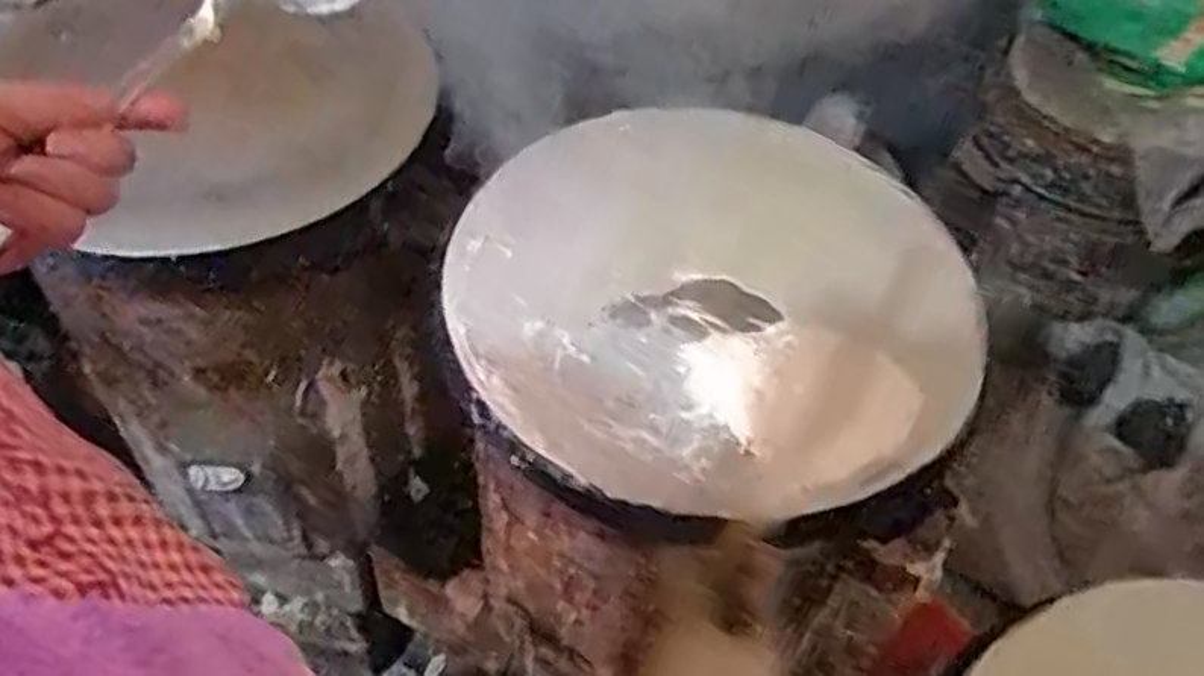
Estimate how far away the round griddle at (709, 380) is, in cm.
69.2
